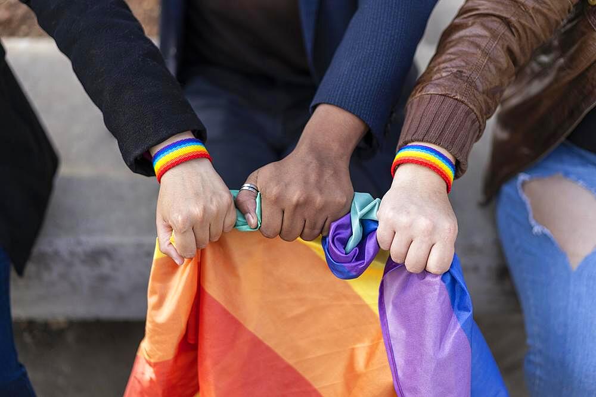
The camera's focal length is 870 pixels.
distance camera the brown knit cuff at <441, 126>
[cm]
96 centimetres
